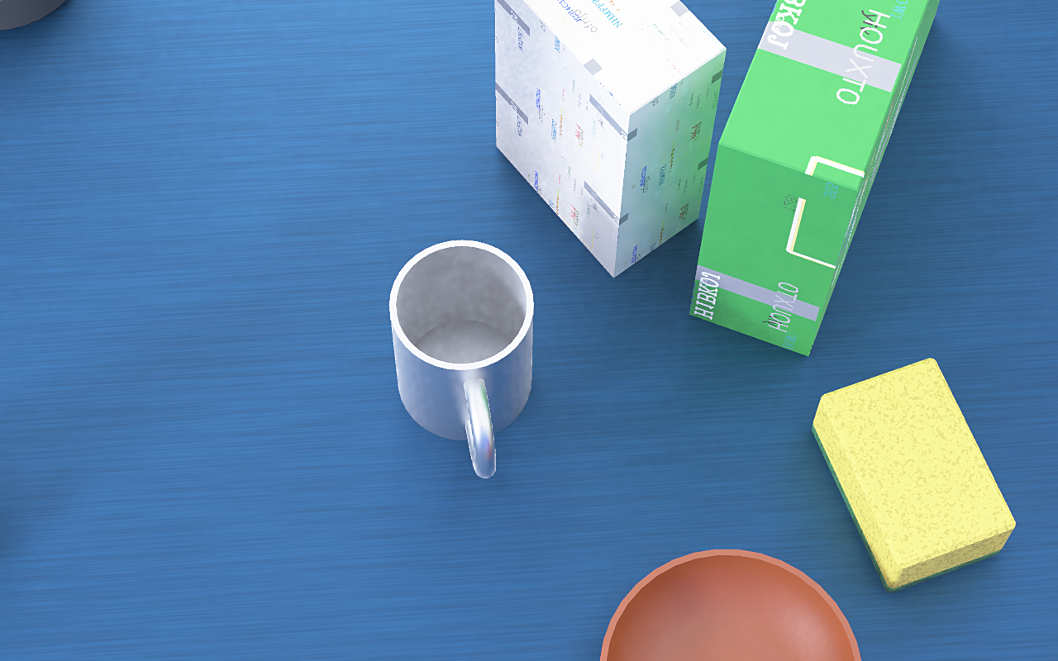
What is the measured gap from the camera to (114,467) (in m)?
1.084

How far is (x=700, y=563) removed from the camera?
1038 mm

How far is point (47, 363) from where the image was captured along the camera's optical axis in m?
1.107

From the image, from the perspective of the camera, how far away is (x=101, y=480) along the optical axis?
1081 millimetres

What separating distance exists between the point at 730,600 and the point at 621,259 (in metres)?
0.184

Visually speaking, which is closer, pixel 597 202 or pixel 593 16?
pixel 593 16

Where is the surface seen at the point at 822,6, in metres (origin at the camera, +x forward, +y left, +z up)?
(0.994, -0.132, 0.146)

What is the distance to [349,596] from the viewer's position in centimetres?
105.7

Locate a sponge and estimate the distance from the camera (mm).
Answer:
(912, 475), 1043 mm

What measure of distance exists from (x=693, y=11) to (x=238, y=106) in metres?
0.251

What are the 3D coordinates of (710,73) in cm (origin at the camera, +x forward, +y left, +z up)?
(100.7, -8.3, 11.7)

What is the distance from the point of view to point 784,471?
1.086m

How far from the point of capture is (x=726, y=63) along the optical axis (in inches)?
46.66

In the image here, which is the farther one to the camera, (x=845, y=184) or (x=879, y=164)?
(x=879, y=164)

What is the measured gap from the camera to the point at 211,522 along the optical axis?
1072 mm

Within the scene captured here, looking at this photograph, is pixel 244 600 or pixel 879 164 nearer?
pixel 244 600

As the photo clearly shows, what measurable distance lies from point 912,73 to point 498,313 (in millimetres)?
254

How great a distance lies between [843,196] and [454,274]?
0.205 m
